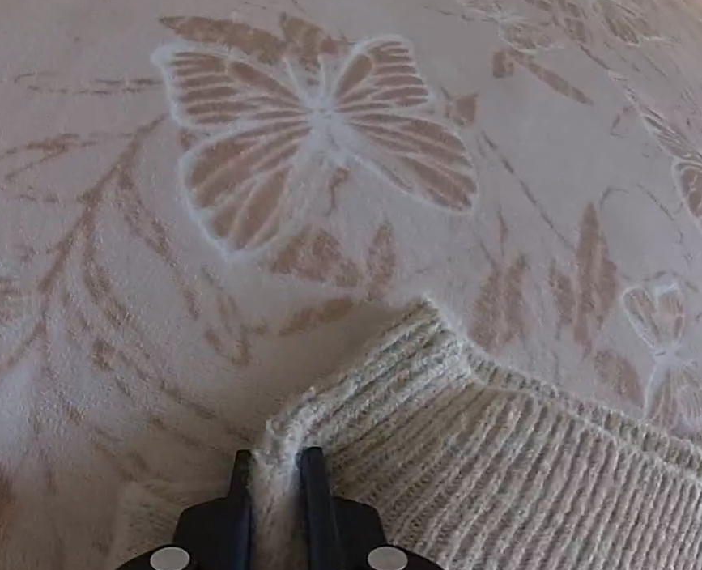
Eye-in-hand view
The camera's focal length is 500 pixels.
In camera coordinates, the butterfly-patterned blanket at column 279, row 150 has a depth of 169mm.
The cream knitted sweater at column 562, row 522 appears at a camera distance of 129mm.
The distance from the camera to pixel column 278, row 509 is 107mm.
